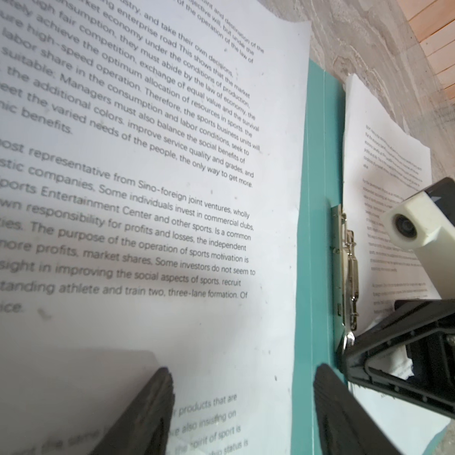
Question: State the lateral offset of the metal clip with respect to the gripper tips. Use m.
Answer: Right: 0.075 metres

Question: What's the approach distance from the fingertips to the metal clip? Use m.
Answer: About 0.093 metres

